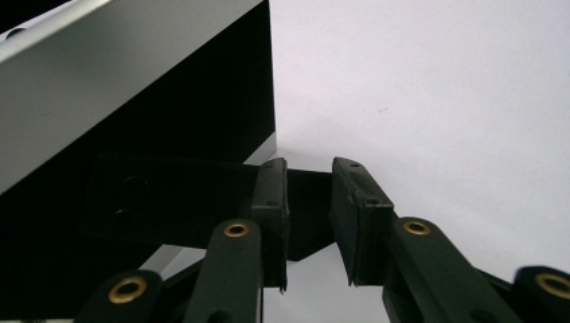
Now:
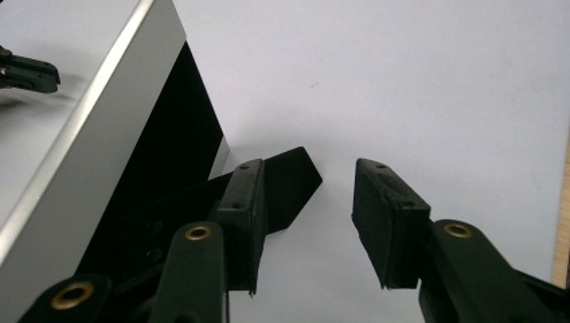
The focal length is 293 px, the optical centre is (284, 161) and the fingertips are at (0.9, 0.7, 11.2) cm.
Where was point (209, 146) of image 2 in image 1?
[252, 134]
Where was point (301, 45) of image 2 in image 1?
[380, 67]
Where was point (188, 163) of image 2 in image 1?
[220, 139]
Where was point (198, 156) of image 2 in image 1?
[234, 138]
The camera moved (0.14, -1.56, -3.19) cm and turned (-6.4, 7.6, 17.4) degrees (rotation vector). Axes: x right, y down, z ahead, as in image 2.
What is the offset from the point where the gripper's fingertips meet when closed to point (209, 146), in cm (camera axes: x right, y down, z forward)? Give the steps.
Match in image 1: (252, 134)
Lens distortion: small
With the camera's turn undone = (252, 134) rotated by (6.4, -7.6, -17.4) degrees = (200, 117)
Parallax in y = 117 − 146 = -29 px
Pixels from centre = 117 − 161 = -44 px
Depth = (focal length × move down − pixels from centre × move ahead) / parallax = (293 × (-1.56) − (-44) × (-3.19)) / (-29) = (-457.08 − 140.36) / (-29) = -597.44 / (-29) = 20.6 cm
Right of the camera = (x − centre x) × depth / focal length = (209 − 284) × 20.6 / 293 = -5.3 cm
Down from the camera = (y − centre y) × depth / focal length = (146 − 161) × 20.6 / 293 = -1.1 cm
Offset = (right, down, depth) − fingertips = (-5.3, -1.1, 20.6) − (0.9, 0.7, 11.2) = (-6.2, -1.8, 9.4) cm
Would the fingertips close on that exact spot? no
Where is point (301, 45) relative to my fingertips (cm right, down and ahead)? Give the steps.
Match in image 1: (380, 67)
Lens distortion: small
With the camera's turn undone = (380, 67) rotated by (6.4, -7.6, -17.4) degrees = (305, 14)
Parallax in y = 14 − 45 = -31 px
Pixels from centre = 14 − 161 = -147 px
Depth = (focal length × move down − pixels from centre × move ahead) / parallax = (293 × (-1.56) − (-147) × (-3.19)) / (-31) = (-457.08 − 468.93) / (-31) = -926.01 / (-31) = 29.9 cm
Right of the camera = (x − centre x) × depth / focal length = (301 − 284) × 29.9 / 293 = 1.7 cm
Down from the camera = (y − centre y) × depth / focal length = (45 − 161) × 29.9 / 293 = -11.8 cm
Offset = (right, down, depth) − fingertips = (1.7, -11.8, 29.9) − (0.9, 0.7, 11.2) = (0.8, -12.5, 18.7) cm
Would the fingertips close on that exact spot? no
